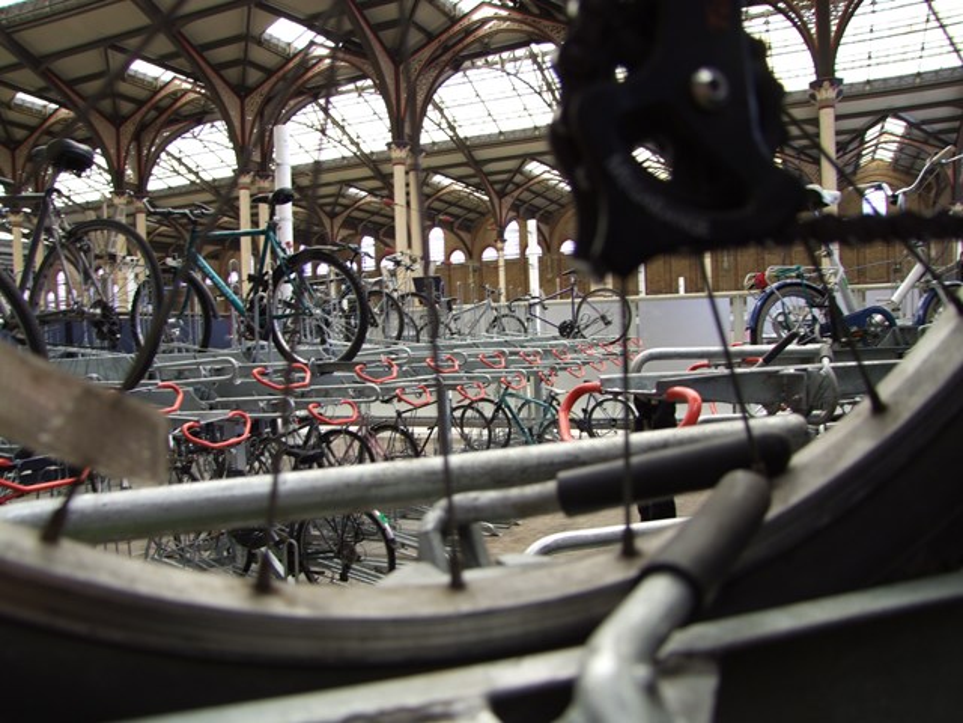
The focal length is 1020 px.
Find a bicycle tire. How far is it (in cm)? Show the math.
Pixel: (97, 306)
Opposite edges: (94, 219), (104, 381)
Size in the image = sqrt((104 - 94)**2 + (381 - 219)**2) = 162 px
Real size ~ 76.2 cm
Depth = focal length * real size / size in the image = 1020 * 76.2 / 162 = 479.8 cm
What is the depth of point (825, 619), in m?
1.948
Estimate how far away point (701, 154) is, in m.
1.932
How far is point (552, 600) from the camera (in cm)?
195.8
